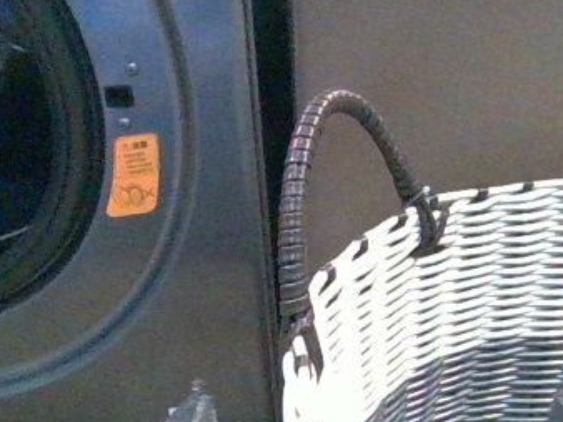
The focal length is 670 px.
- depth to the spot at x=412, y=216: 35.3 cm
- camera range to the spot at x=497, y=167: 46.4 cm
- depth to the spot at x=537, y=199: 40.0 cm
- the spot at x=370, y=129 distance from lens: 32.5 cm
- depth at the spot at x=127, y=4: 42.0 cm
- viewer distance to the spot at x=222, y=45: 42.7 cm
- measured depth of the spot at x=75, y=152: 47.4 cm
